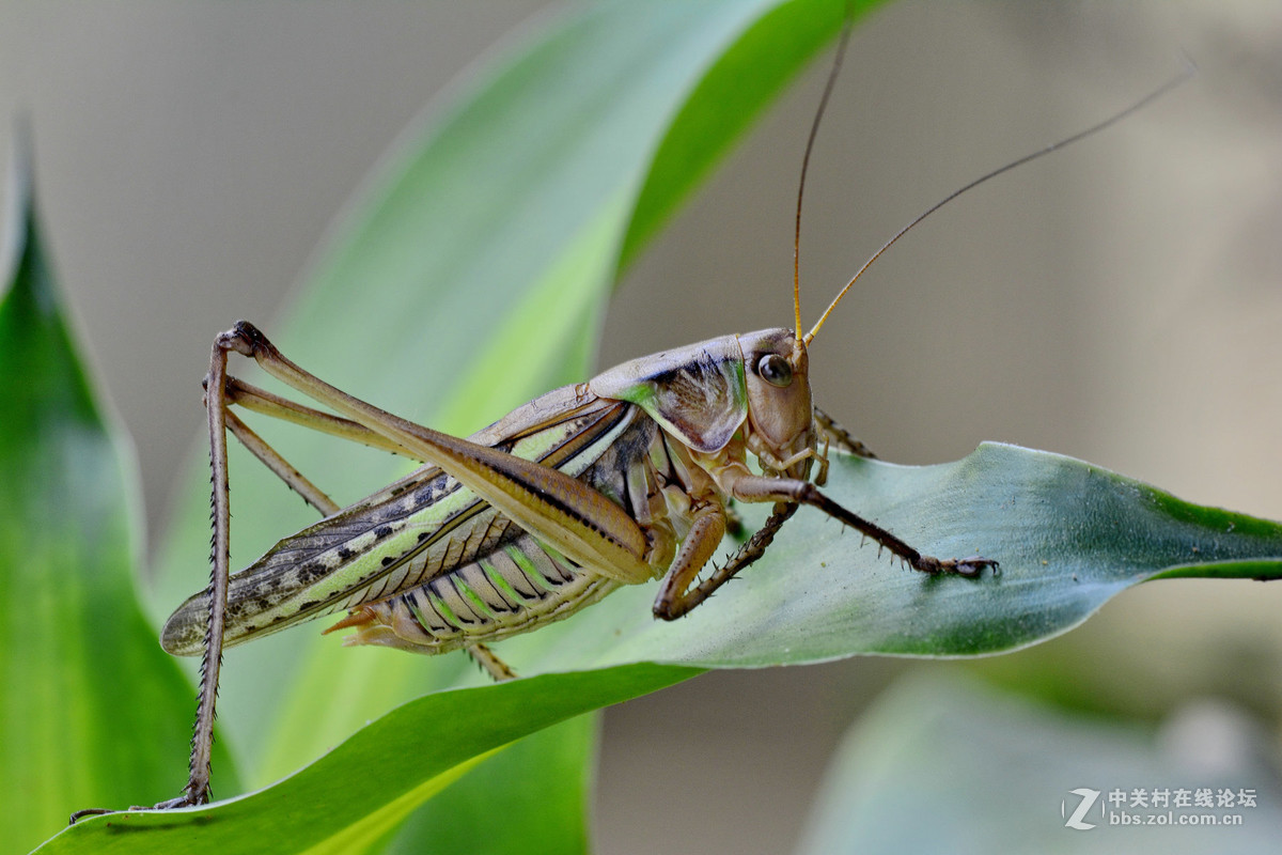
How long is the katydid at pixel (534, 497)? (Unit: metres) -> 0.071 metres.
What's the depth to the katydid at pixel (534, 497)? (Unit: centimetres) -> 7.3 centimetres.
